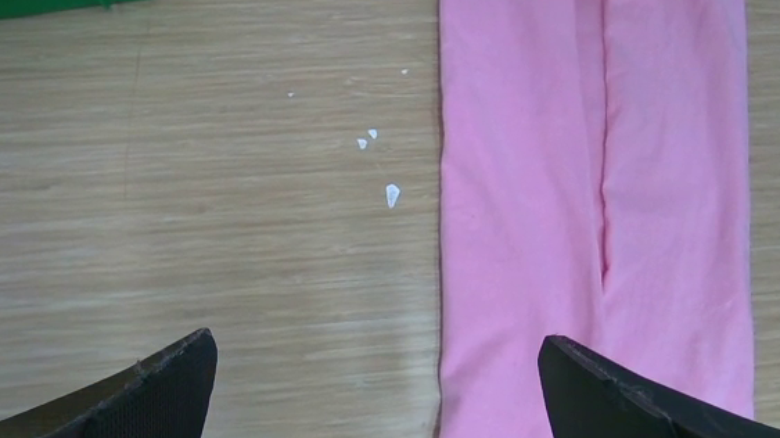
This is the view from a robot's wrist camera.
Query: To back away from the pink cloth at (595, 223), should the gripper move toward the left or right side of the image?
A: left
B: right
Result: A
Query: If the gripper is at the image centre, which way, right or left, must it move in the image to reach the pink cloth at (595, 223)?
A: left
B: right
Result: B
